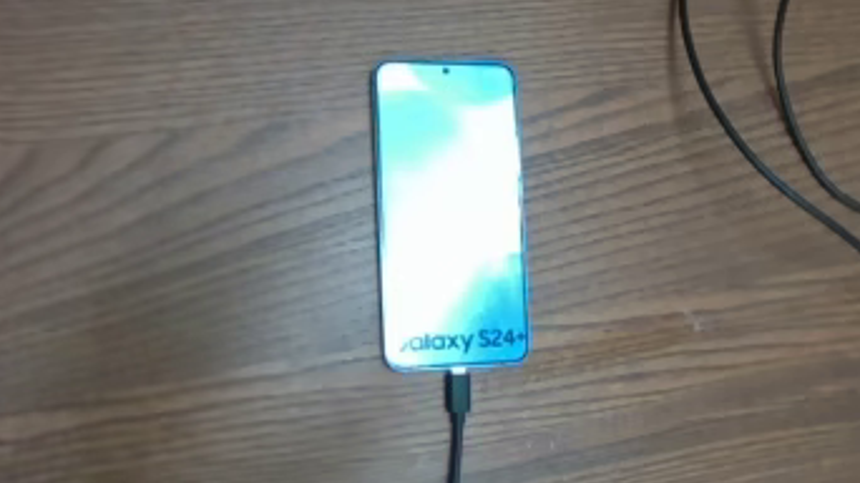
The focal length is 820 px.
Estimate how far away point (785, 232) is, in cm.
47.9
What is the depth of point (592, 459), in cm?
44.2
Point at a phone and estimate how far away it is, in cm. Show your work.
Location: (451, 227)
Edges: (443, 64), (457, 365)
Size in pixels = √((457 − 443)² + (365 − 64)²) = 301 px
True size ≈ 15.6 cm
Depth = focal length × true size / size in pixels = 820 × 15.6 / 301 = 42.5 cm
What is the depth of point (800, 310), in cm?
47.8
